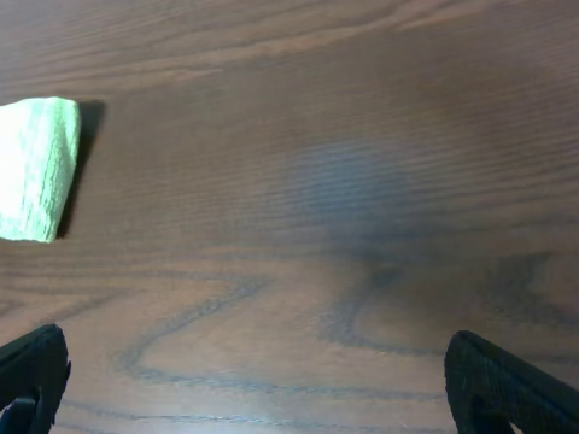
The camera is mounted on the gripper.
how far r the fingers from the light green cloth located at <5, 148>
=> The straight-line distance between the gripper tips and the light green cloth located at <5, 148> is 30.3 cm.
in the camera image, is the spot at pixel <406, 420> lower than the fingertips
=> Yes.
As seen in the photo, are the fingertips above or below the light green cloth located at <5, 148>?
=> The fingertips appear below the light green cloth located at <5, 148> in the photo.
